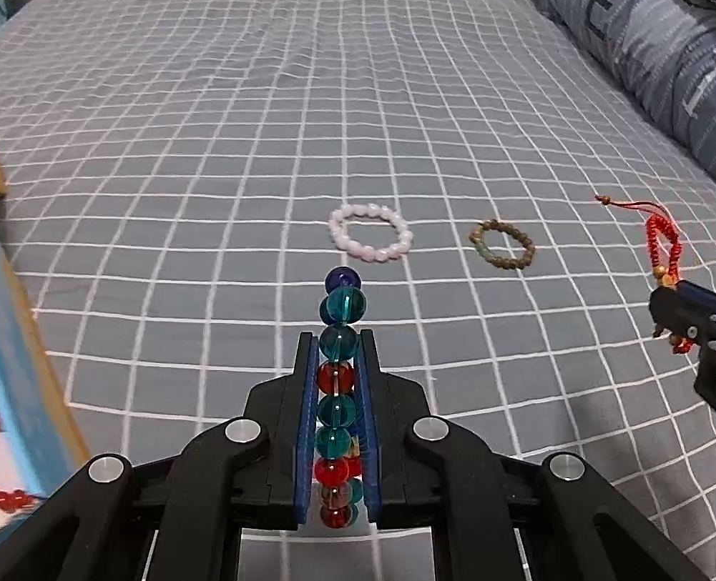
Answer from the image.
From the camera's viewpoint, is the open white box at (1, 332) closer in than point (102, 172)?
Yes.
